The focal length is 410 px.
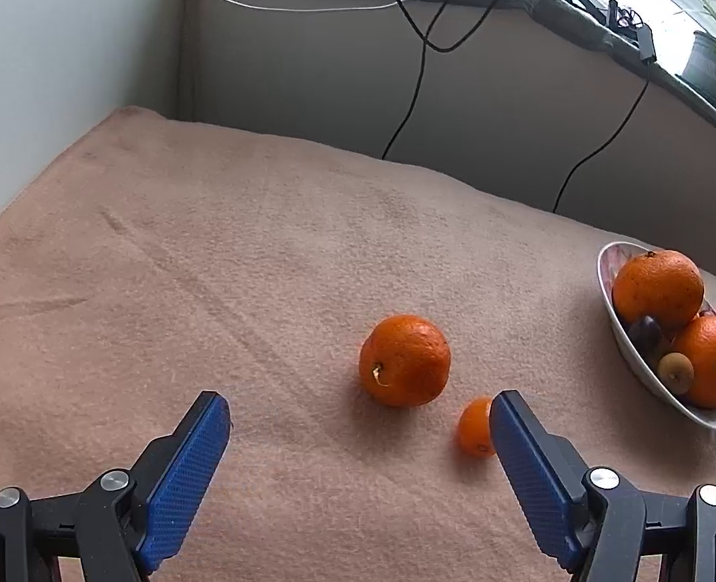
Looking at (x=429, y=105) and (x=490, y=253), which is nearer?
(x=490, y=253)

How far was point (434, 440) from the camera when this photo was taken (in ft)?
0.566

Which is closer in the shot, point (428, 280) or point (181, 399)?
point (181, 399)

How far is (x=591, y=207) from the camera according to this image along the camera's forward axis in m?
0.504

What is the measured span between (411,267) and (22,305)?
0.719 ft

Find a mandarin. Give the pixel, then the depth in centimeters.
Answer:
[405, 360], 16.2 centimeters

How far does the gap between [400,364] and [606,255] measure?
0.690 ft

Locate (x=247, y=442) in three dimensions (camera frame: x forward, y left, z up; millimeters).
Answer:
(149, 43, -59)

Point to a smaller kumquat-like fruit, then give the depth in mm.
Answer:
(475, 434), 161 mm

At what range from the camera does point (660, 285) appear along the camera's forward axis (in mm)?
213

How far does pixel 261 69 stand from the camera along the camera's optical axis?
1.311ft

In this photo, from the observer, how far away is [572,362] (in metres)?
0.226

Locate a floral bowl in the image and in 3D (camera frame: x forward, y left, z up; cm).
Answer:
(612, 270), at (27.3, -19.6, 1.5)

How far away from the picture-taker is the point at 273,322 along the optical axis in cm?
19.3

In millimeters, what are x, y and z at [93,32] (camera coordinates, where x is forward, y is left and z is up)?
(208, 194, 188)

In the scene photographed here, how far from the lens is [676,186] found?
471mm

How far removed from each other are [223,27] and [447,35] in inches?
9.52

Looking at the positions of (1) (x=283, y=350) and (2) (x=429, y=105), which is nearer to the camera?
(1) (x=283, y=350)

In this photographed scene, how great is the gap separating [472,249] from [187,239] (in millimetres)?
185

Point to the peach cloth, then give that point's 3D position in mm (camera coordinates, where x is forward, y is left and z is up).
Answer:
(209, 270), at (204, 77, 10)

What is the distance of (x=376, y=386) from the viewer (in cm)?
16.7
